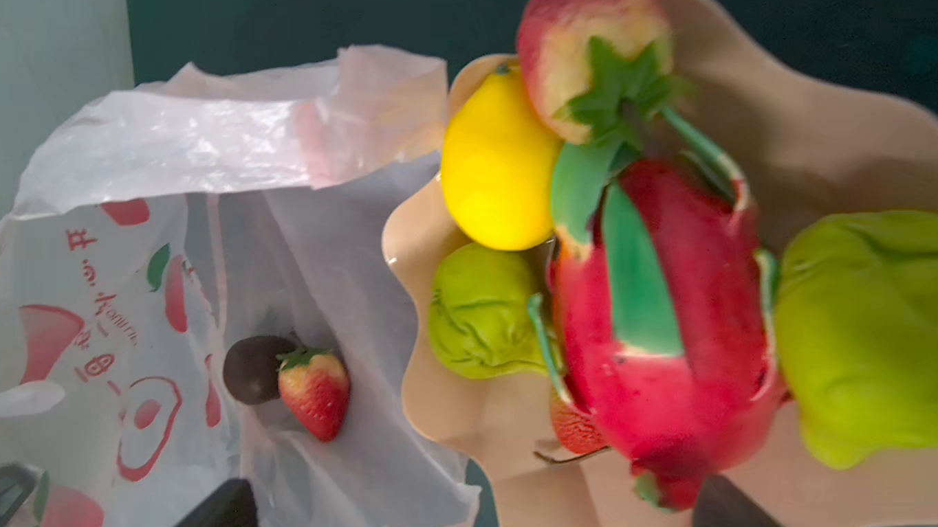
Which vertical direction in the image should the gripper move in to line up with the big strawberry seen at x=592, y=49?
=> up
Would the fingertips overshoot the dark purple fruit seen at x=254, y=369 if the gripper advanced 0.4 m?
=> yes
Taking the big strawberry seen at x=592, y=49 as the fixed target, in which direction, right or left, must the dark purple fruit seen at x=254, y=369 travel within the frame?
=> right
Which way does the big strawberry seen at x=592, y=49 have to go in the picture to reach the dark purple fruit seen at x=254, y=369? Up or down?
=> down
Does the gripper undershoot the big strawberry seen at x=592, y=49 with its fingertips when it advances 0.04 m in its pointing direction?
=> yes
